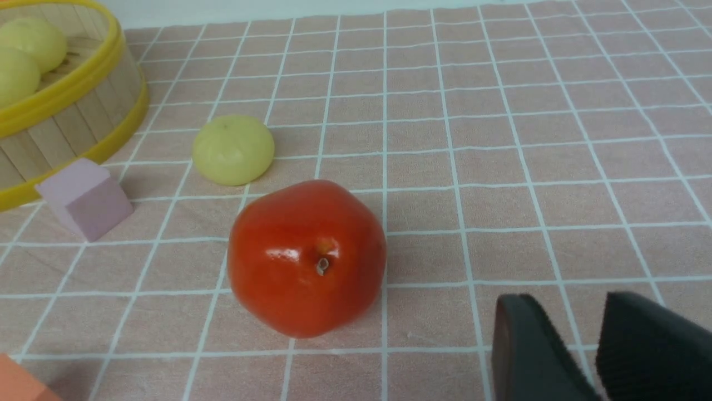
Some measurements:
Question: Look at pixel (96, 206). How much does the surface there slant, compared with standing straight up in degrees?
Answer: 2 deg.

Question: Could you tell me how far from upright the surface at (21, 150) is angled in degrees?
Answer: 2 deg.

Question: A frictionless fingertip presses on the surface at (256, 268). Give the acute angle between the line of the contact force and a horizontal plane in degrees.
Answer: 32 deg.

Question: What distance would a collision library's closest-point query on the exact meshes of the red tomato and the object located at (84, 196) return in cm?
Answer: 12.6 cm.

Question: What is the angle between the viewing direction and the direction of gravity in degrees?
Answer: 46 deg.

